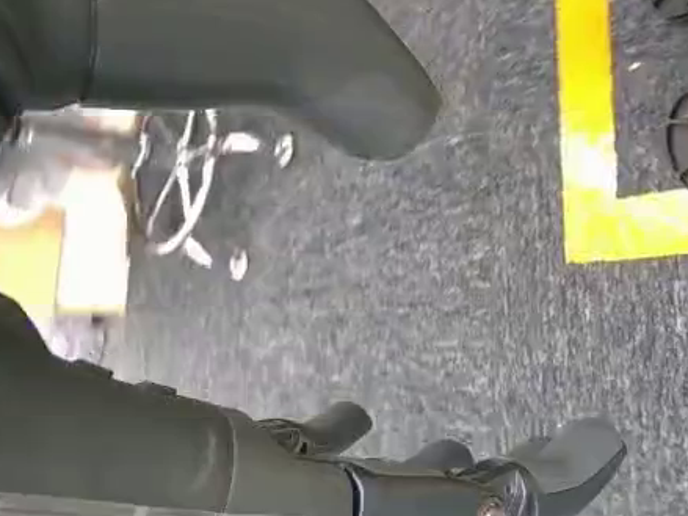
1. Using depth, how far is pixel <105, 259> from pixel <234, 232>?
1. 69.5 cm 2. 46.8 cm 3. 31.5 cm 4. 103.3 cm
2. 46.8 cm
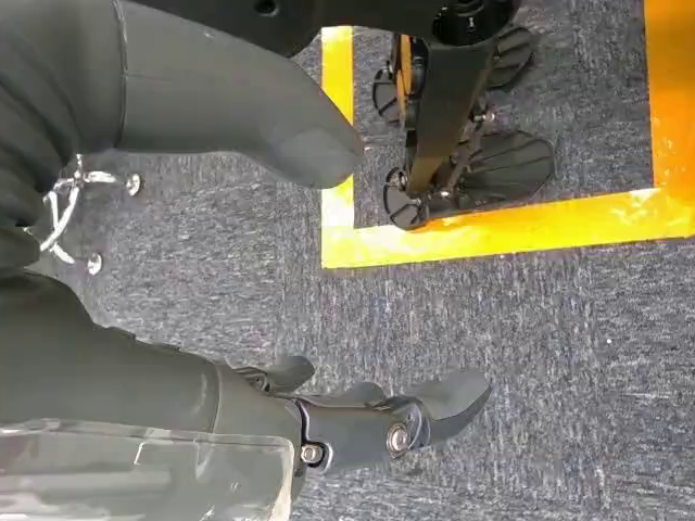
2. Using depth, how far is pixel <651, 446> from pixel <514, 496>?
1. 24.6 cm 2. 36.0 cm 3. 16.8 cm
3. 16.8 cm
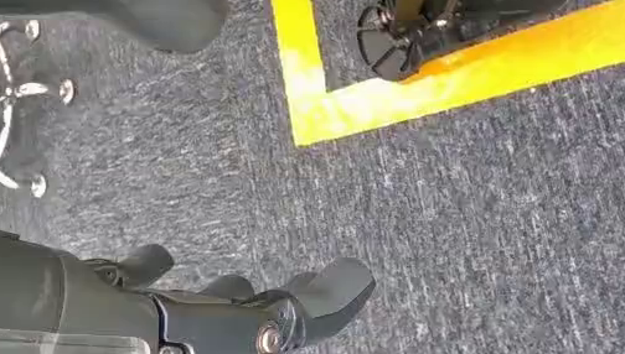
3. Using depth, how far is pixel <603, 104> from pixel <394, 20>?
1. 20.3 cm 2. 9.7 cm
1. 20.3 cm
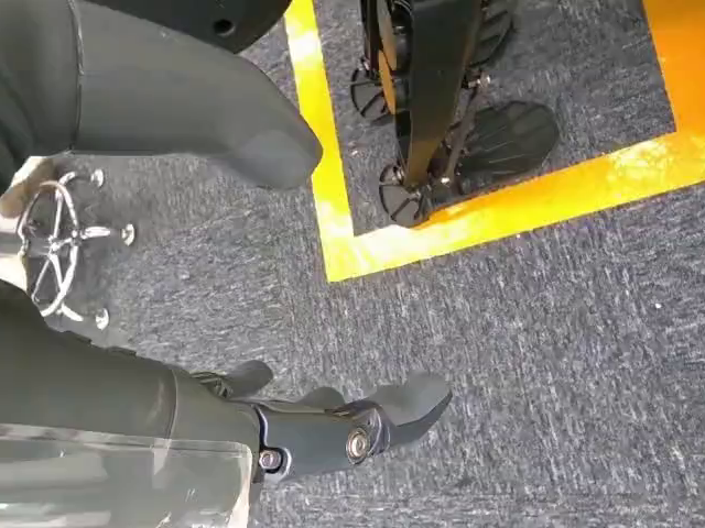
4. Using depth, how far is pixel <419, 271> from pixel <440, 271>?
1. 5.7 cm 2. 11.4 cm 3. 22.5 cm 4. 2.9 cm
4. 2.9 cm
